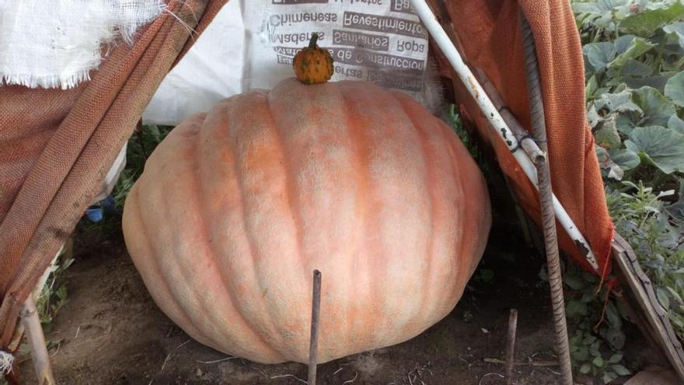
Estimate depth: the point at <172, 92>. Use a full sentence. The camera depth at the point at <172, 92> is 457 centimetres.
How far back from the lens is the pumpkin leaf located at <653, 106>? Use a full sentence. Seen from the camera, the pumpkin leaf located at <653, 106> lies at a depth of 404 centimetres.
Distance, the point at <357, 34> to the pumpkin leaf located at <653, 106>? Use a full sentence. Taking depth into account, the point at <357, 34> and the pumpkin leaf located at <653, 106> are 129 centimetres apart.
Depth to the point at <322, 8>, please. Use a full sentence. The z-distance from the camera to the point at <322, 8> is 420 centimetres.
